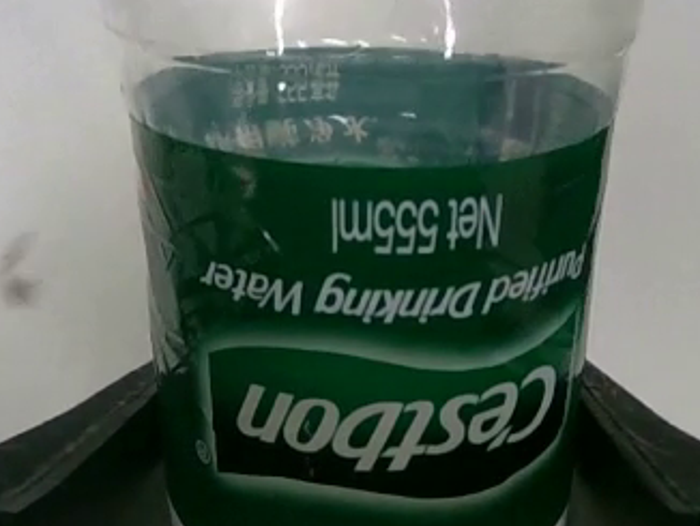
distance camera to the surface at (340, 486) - 10.0 centimetres.
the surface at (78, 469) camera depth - 9.6 centimetres.
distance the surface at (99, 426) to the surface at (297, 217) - 4.1 centimetres.
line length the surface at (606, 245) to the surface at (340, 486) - 25.8 centimetres.
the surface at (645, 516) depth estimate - 8.5 centimetres.
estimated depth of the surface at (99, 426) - 10.9 centimetres.
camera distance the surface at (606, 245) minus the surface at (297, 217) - 24.3 centimetres.
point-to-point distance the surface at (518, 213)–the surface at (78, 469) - 5.7 centimetres.
